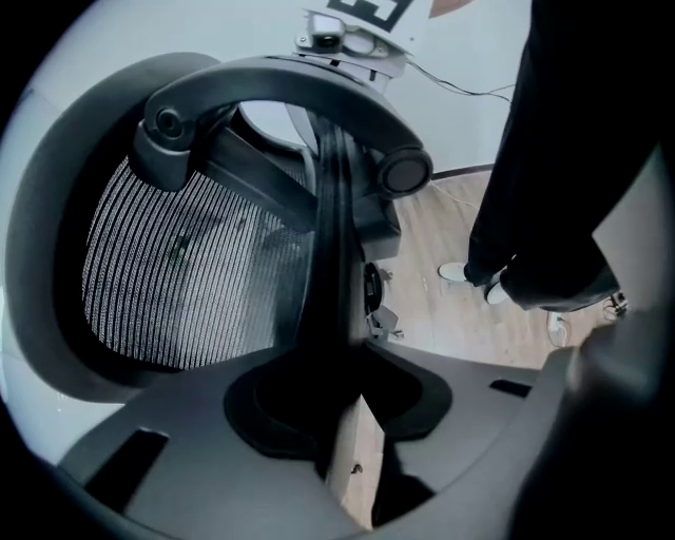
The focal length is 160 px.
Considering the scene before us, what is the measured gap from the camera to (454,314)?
813mm

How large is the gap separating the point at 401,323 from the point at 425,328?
151 mm

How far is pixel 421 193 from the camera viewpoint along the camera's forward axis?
111.0cm

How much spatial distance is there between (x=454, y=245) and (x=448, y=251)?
6.2 cm

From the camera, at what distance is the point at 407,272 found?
3.252 ft

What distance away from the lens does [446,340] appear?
787mm

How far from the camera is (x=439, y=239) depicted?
96.7 cm

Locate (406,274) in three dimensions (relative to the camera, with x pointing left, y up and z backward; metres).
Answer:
(-0.452, -0.042, -0.989)

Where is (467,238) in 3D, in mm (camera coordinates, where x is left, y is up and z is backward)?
(-884, 200, -893)

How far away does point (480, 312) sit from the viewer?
75.1cm

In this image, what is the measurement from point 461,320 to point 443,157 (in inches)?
46.66

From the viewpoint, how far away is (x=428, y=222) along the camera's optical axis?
1.028m

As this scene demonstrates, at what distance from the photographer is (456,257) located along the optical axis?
89.5 cm

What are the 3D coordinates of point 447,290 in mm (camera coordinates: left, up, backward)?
(-685, -139, -868)

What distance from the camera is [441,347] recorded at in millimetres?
786

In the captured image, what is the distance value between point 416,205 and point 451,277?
1.988 ft

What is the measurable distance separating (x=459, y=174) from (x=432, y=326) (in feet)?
4.041
